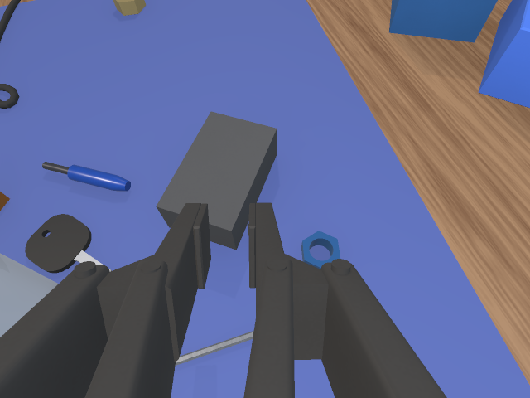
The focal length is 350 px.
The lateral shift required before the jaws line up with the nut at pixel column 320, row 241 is 4 cm right.
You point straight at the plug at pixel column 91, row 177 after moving 8 cm left and 0 cm up.
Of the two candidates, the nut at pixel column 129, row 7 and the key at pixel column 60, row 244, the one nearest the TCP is the key.
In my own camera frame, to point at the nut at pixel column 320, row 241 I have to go down.
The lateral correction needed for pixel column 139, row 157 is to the left.
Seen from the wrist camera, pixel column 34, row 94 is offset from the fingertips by 13 cm left.
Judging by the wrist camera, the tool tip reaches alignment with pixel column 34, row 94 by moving up.
